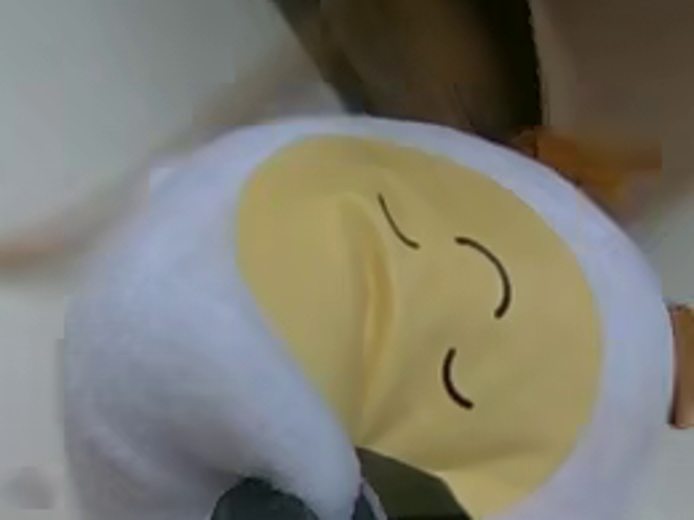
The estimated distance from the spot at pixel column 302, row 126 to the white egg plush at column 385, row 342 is 3.5 centimetres.
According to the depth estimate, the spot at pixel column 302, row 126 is 12.9 centimetres from the camera.
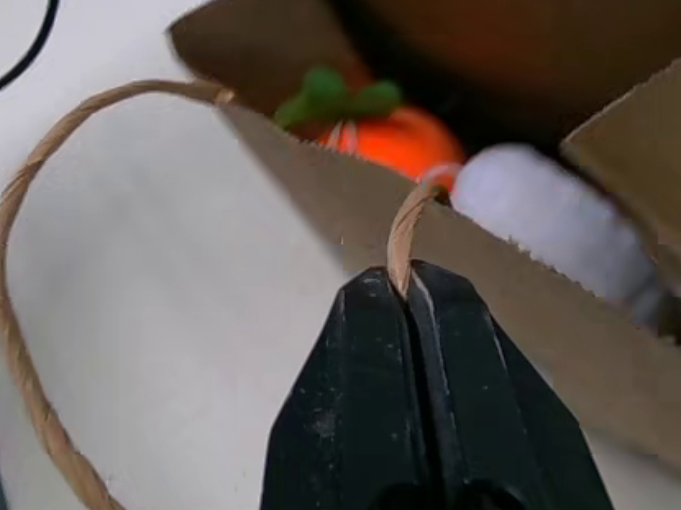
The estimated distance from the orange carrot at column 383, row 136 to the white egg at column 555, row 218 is 9.2 centimetres.
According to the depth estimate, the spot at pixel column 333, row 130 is 27.1 centimetres from the camera.
